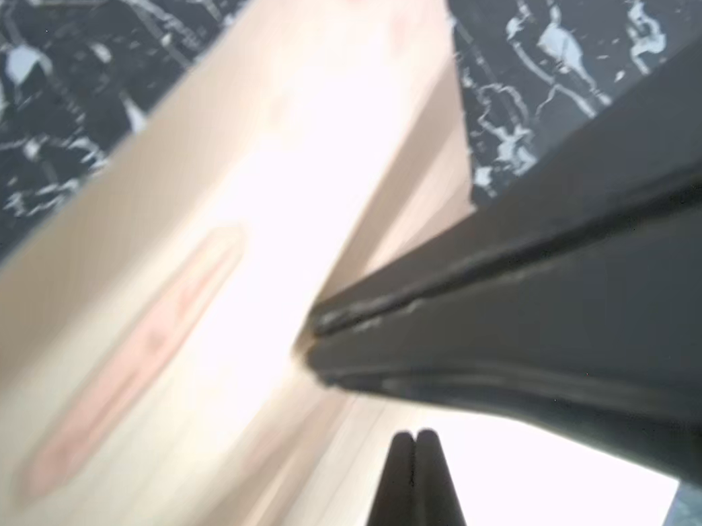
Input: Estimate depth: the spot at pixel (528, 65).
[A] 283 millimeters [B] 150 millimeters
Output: [B] 150 millimeters
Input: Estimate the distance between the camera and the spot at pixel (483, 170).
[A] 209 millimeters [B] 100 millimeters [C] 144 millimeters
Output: [C] 144 millimeters
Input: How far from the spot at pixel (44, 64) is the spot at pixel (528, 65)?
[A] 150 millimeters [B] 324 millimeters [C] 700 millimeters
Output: [A] 150 millimeters
